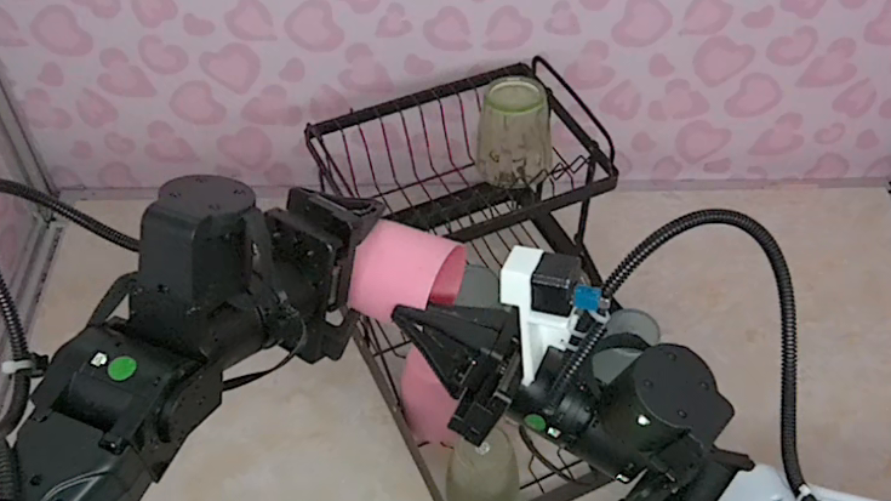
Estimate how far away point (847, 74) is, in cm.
113.1
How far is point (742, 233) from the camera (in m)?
0.604
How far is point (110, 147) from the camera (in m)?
1.210
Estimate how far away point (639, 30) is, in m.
1.084
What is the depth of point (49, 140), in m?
1.193
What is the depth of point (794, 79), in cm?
114.0
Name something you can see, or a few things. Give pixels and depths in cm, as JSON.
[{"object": "yellow-green cup", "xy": [514, 112], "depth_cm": 91.2}]
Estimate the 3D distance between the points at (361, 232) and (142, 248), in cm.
16.7
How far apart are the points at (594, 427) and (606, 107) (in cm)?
64.1
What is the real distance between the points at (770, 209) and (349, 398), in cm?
62.4
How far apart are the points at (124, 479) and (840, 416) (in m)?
0.817
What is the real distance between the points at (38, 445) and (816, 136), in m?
1.065
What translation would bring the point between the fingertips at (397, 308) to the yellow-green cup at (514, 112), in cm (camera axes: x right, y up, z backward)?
10.9, 18.6, -25.2
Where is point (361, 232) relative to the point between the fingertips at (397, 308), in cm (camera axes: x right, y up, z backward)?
-2.4, 5.5, 2.2
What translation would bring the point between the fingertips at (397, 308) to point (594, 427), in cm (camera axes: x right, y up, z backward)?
13.7, -8.0, 3.4
